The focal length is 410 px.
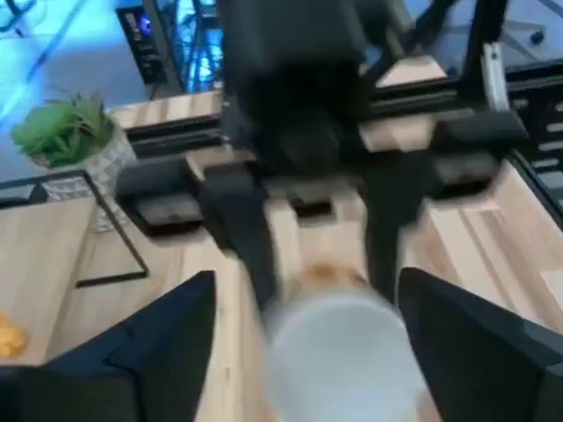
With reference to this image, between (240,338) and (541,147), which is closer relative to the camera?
(240,338)

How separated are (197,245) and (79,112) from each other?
0.748 feet

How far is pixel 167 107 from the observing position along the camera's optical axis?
0.79 metres

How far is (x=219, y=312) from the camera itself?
1.556ft

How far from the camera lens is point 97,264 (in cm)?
54.5

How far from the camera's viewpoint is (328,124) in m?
0.18

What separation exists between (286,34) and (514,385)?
0.393 feet

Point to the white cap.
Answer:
(340, 352)

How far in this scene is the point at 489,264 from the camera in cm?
47.9

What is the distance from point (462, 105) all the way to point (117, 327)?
2.399 ft

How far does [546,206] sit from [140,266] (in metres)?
0.53

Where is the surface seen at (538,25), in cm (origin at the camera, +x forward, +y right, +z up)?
(238.2, 149.0, 107.5)

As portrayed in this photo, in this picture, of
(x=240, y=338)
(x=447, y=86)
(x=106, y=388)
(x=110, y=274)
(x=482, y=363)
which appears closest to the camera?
(x=106, y=388)

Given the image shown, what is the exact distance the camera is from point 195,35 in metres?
2.60

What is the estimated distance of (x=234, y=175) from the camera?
0.560 feet

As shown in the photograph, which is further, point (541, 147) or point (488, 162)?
point (541, 147)

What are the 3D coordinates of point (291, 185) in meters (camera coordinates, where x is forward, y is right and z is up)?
(0.188, 0.004, 0.012)

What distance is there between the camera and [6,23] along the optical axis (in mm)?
3302
